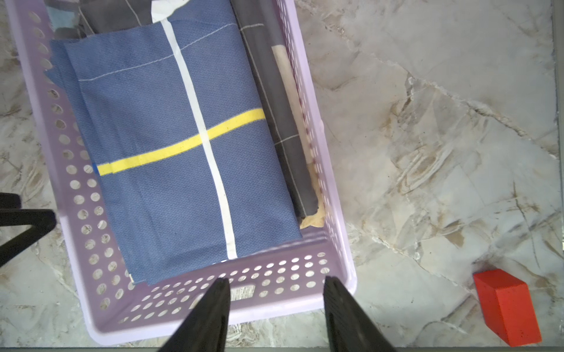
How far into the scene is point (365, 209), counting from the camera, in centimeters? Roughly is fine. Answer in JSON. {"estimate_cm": 24}
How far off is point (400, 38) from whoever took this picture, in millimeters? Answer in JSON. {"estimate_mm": 224}
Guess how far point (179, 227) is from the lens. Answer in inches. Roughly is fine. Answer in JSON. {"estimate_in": 7}
